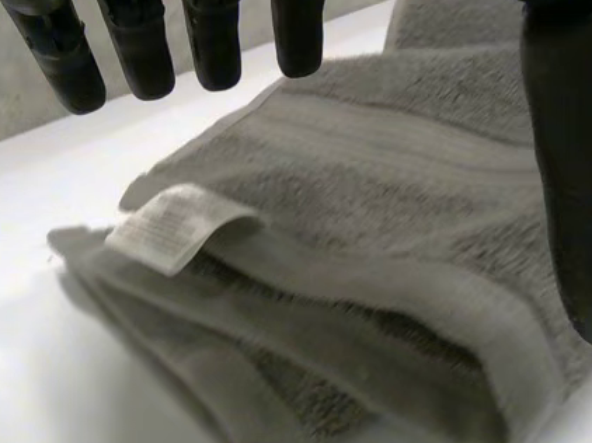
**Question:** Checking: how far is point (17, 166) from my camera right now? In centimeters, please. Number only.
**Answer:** 52.6

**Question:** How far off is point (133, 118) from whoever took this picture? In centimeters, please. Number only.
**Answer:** 60.2

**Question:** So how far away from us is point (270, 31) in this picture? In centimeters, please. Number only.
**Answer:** 79.5

